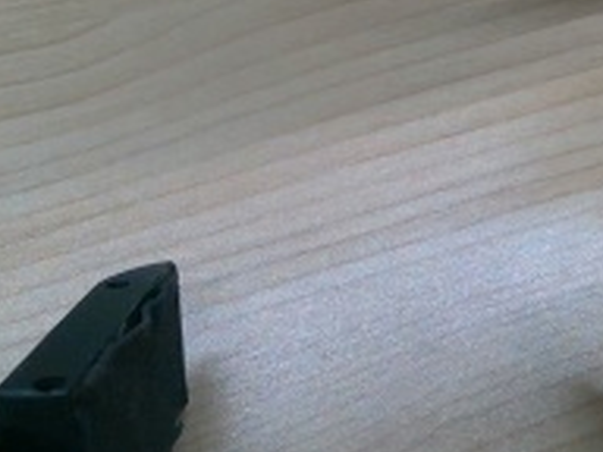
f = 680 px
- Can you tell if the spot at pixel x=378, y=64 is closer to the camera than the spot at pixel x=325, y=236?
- No
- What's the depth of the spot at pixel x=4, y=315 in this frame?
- 12 cm
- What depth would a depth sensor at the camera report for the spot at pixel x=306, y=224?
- 12 cm
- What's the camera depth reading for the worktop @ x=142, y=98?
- 14 cm
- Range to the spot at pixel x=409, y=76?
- 14 cm
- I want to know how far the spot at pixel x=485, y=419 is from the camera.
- 10 cm
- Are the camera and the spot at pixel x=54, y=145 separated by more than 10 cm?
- Yes
